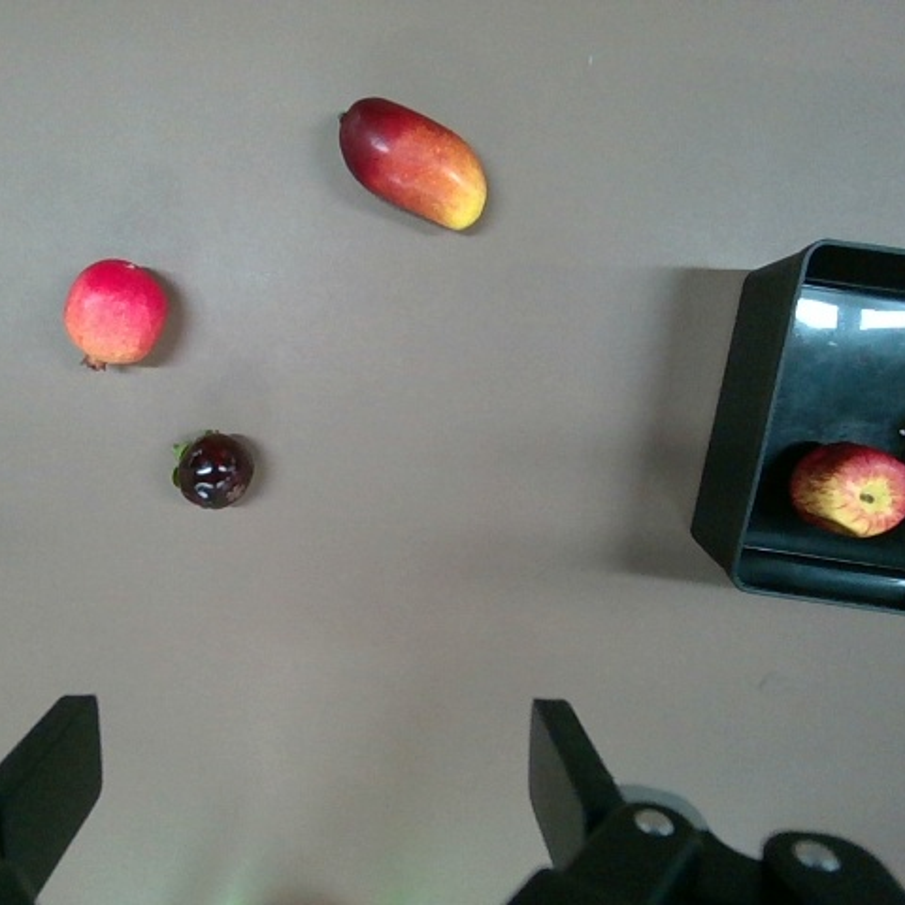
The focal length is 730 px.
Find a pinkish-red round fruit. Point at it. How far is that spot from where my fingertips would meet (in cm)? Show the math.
Where the fingertips would meet: at (314, 736), depth ≈ 16.4 cm
Pinkish-red round fruit: at (114, 315), depth ≈ 53.6 cm
Forward = object depth − fingertip depth = 53.6 − 16.4 = 37.2 cm
Right of the fingertips ≈ -17.1 cm
Down from the fingertips ≈ -16.9 cm
Distance = √(forward² + right² + down²) = √(37.2² + (-17.1)² + (-16.9)²) = 44.3 cm
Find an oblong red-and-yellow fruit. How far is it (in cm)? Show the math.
Location: (406, 159)
Edge pixels: (340, 125), (485, 198)
Apparent span = √((485 − 340)² + (198 − 125)²) = 162 px
Real span ≈ 11.8 cm
Distance from the camera = focal length × real span ÷ apparent span = 730 × 11.8 ÷ 162 = 53.2 cm
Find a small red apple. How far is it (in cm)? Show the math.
Location: (851, 489)
Edge pixels: (841, 534), (863, 446)
Apparent span = √((863 − 841)² + (534 − 446)²) = 91 px
Real span ≈ 6.6 cm
Distance from the camera = focal length × real span ÷ apparent span = 730 × 6.6 ÷ 91 = 52.9 cm
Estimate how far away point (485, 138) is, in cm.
56.3
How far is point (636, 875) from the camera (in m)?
0.09
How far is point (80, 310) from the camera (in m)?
0.54
